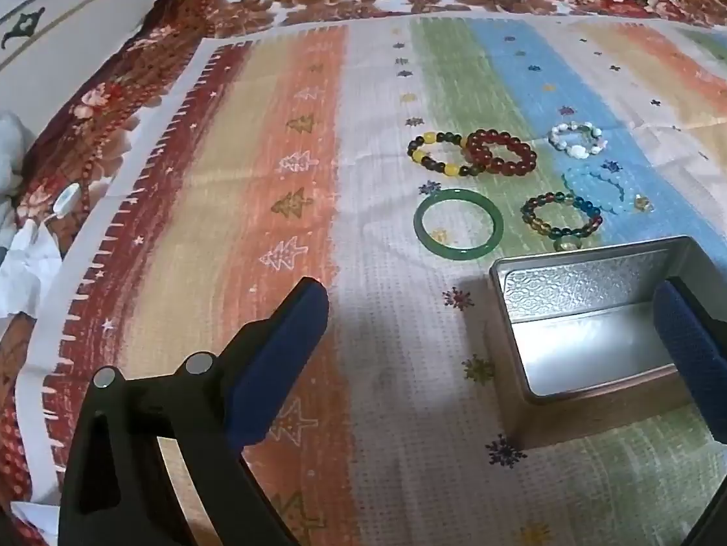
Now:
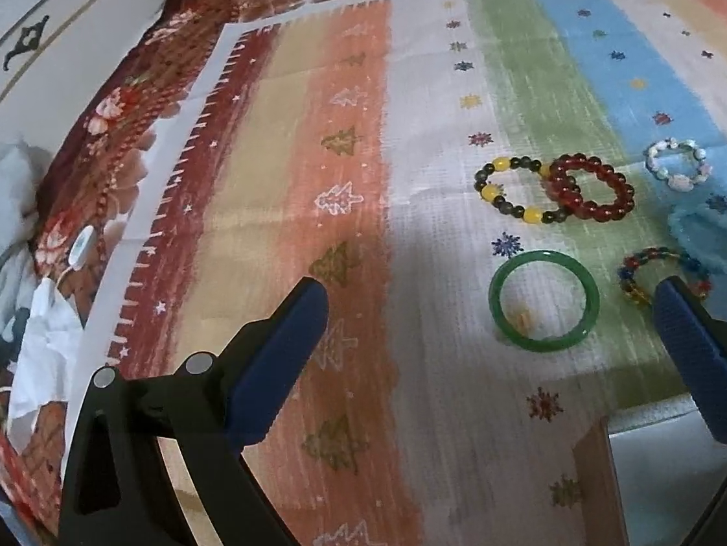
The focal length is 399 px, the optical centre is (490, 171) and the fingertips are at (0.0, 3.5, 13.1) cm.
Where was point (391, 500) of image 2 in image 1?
[324, 377]
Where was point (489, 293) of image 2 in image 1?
[414, 219]
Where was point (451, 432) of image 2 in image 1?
[378, 313]
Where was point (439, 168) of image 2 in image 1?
[380, 141]
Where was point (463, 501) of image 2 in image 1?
[386, 369]
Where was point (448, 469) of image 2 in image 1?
[374, 342]
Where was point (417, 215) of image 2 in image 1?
[360, 172]
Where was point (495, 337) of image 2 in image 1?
[418, 248]
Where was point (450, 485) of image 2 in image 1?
[375, 354]
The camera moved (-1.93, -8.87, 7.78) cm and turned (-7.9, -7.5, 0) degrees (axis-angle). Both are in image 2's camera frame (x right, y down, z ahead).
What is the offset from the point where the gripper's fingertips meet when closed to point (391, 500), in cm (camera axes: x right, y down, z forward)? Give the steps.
In image 1: (324, 377)
Lens distortion: too large to triangulate
Estimated depth ≈ 16.2 cm
Right of the camera ≈ -5.6 cm
Down from the camera ≈ 18.5 cm
Offset = (right, down, depth) − fingertips = (-5.6, 18.5, 16.2) − (0.0, 3.5, 13.1) = (-5.6, 15.0, 3.1) cm
Between the fingers? no
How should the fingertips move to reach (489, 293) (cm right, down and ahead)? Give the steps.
In image 1: (414, 219)
Lens distortion: small
Corrected for the turn = (414, 219) rotated by (7.9, 7.5, 0) degrees = (468, 163)
Parallax in y = 163 − 293 = -130 px
Pixels from centre = 163 − 171 = -8 px
Depth = (focal length × move down − pixels from centre × move ahead) / parallax = (399 × (-8.87) − (-8) × 7.78) / (-130) = (-3539.13 − (-62.24)) / (-130) = -3476.89 / (-130) = 26.7 cm
Right of the camera ≈ -0.1 cm
Down from the camera ≈ 8.4 cm
Offset = (right, down, depth) − fingertips = (-0.1, 8.4, 26.7) − (0.0, 3.5, 13.1) = (-0.1, 4.9, 13.6) cm
Between the fingers? no
